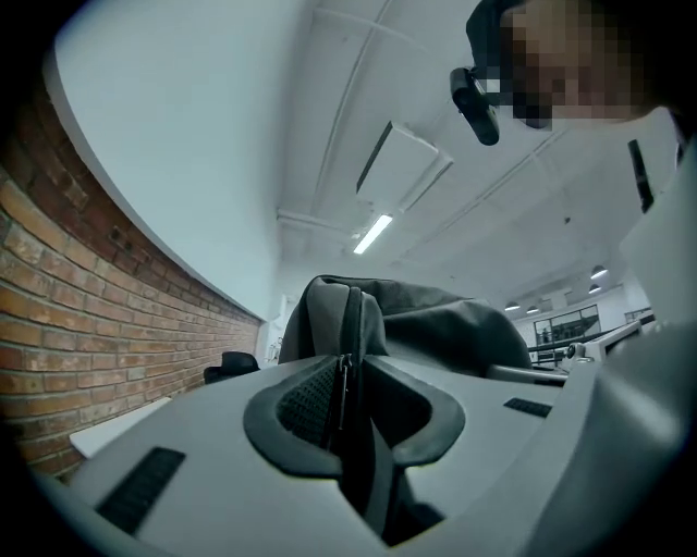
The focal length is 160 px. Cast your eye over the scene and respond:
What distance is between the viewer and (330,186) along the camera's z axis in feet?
6.939

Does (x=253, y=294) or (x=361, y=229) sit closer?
(x=253, y=294)

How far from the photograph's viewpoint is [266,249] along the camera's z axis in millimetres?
2025

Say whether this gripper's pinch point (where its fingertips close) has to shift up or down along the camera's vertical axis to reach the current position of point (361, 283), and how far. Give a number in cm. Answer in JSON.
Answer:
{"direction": "up", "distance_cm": 4.5}

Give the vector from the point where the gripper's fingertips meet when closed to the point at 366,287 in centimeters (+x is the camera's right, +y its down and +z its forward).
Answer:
(1.1, -4.0, 6.2)

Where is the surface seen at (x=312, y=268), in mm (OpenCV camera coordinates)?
(-815, -158, 3657)

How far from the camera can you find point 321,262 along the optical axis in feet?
12.266

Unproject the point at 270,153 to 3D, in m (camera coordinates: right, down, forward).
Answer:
(-0.695, -1.091, 1.201)

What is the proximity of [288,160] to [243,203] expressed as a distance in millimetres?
1077

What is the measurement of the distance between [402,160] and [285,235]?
2453mm

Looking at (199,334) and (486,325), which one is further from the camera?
(199,334)

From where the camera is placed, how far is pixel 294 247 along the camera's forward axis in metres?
3.451

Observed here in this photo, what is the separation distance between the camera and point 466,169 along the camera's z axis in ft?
5.654

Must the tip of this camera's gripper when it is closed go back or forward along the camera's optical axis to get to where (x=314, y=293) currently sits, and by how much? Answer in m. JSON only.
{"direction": "forward", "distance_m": 0.022}

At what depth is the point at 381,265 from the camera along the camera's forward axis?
13.162 feet

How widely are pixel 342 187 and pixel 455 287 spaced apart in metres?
3.993

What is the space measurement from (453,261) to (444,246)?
829 mm

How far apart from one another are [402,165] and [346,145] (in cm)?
70.8

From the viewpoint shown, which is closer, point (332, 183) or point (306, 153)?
point (306, 153)

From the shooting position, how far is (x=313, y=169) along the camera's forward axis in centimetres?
180.5

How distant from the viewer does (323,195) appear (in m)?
2.253

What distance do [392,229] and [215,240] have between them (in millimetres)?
2803

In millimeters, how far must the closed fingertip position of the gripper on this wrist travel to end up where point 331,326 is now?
26

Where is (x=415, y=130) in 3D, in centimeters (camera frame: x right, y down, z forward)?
(73.0, -158.0, 136.7)

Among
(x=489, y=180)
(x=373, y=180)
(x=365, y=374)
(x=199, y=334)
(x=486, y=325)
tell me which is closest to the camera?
(x=365, y=374)

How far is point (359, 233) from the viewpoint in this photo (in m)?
2.494

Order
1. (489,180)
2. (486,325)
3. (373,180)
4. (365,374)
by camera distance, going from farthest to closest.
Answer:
(489,180) → (373,180) → (486,325) → (365,374)
